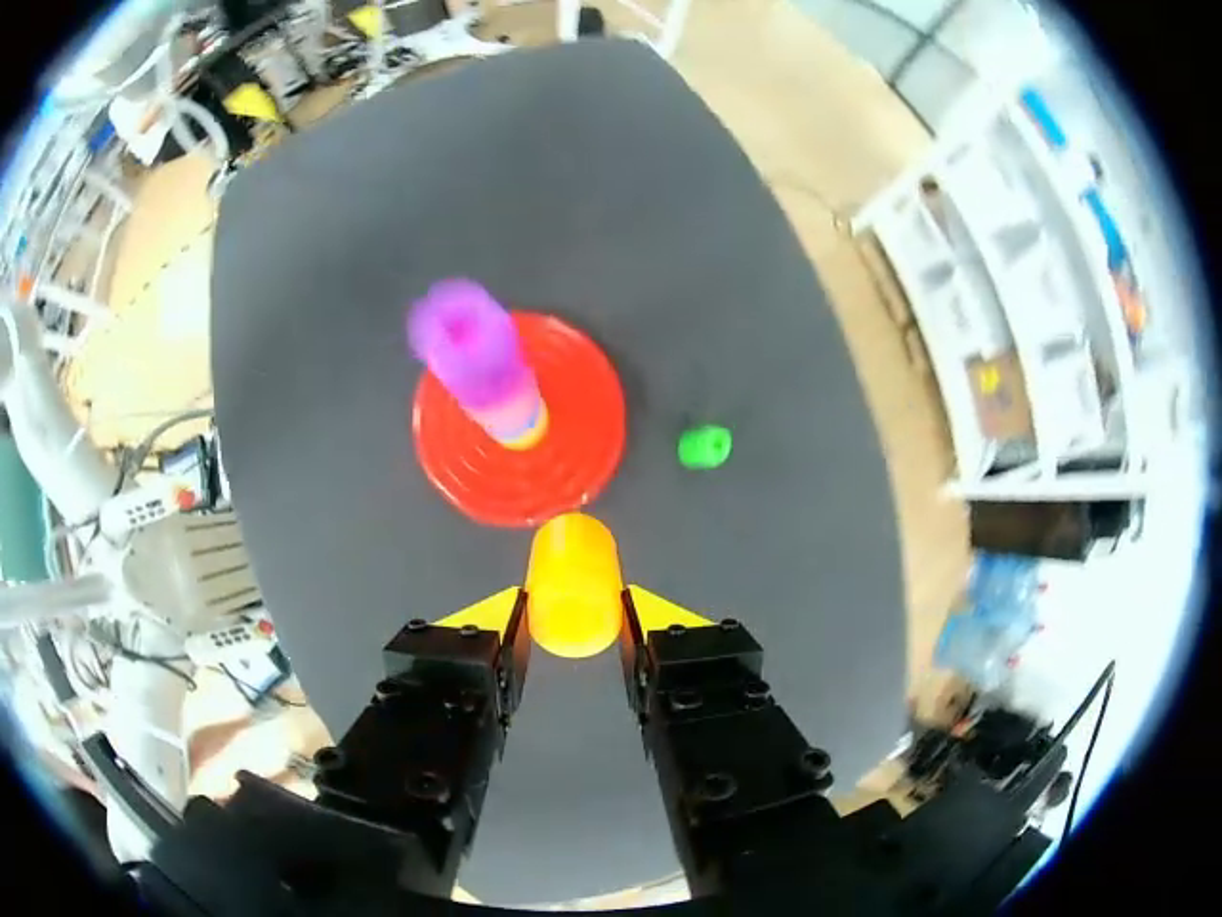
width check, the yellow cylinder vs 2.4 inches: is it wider no
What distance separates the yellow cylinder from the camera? approx. 4.2 inches
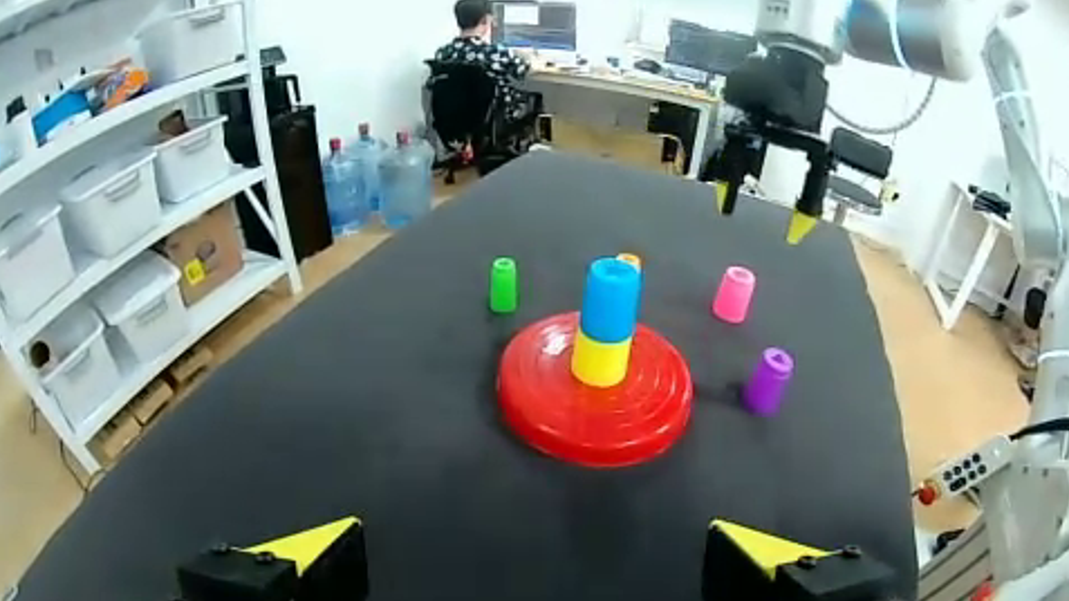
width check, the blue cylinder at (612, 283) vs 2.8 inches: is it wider no
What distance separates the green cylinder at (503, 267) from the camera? approx. 18.7 inches
